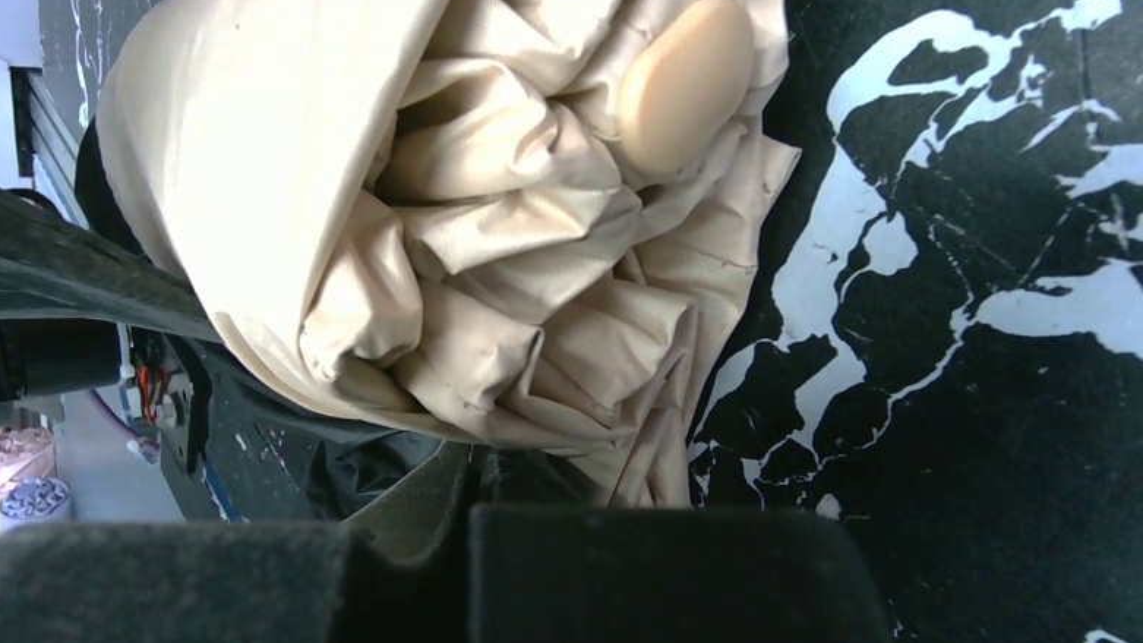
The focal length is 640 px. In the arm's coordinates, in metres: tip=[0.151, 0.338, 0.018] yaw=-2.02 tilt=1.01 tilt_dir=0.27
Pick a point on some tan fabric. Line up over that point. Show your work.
Tan fabric: at (469, 287)
Going straight down, the gripper lands at: (516, 409)
Gap right in the picture ≈ 0.040 m, after correcting for the viewing angle (in raw pixels, the point is left of the landing spot)
Gap up in the picture ≈ 0.036 m
Picture right, in the arm's axes = (cos(yaw), sin(yaw)) = (cos(-2.02), sin(-2.02)) = (-0.434, -0.901)
Picture up, in the arm's axes = (-sin(yaw), cos(yaw)) = (0.901, -0.434)
Move = gap right · picture right + gap up · picture up = 0.040 · (-0.434, -0.901) + 0.036 · (0.901, -0.434) = (0.015, -0.052) m
Goal = tip + move = (0.151, 0.338) + (0.015, -0.052) = (0.166, 0.286) m
Length of the move = √(0.015² + (-0.052)²) = 0.054 m
Lined up to begin with (within 0.02 m)? 0.054 ≥ 0.02, so no
